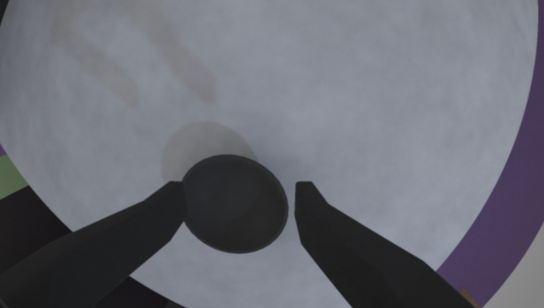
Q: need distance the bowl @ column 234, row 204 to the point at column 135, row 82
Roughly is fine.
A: 150mm
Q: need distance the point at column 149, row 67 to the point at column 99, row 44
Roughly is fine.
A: 79mm
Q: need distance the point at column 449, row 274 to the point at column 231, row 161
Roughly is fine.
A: 2491mm
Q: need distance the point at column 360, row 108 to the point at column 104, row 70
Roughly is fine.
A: 254mm
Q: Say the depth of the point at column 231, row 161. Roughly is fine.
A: 173mm
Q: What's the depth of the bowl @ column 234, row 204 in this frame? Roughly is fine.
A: 195mm
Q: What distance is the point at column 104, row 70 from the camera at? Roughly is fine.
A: 168mm
